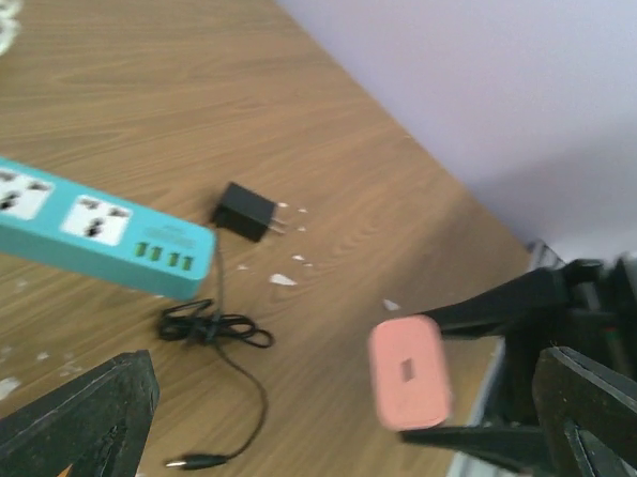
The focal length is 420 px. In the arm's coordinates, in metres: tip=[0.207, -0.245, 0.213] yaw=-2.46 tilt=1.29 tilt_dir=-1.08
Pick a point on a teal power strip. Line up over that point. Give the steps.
Teal power strip: at (65, 225)
Going straight down, the gripper lands: below the image
Offset right in the image ≈ -0.098 m
Offset up in the image ≈ 0.145 m
Image right, in the arm's axes = (cos(yaw), sin(yaw)) = (cos(-2.46), sin(-2.46)) = (-0.777, -0.630)
Image up, in the arm's axes = (-sin(yaw), cos(yaw)) = (0.630, -0.777)
Move = offset right × image right + offset up × image up = -0.098 × (-0.777, -0.630) + 0.145 × (0.630, -0.777) = (0.167, -0.051) m
Goal = tip + move = (0.207, -0.245) + (0.167, -0.051) = (0.374, -0.296) m
Distance to move = √(0.167² + (-0.051)²) = 0.175 m
Lined up to begin with (within 0.02 m)? 0.175 ≥ 0.02, so no
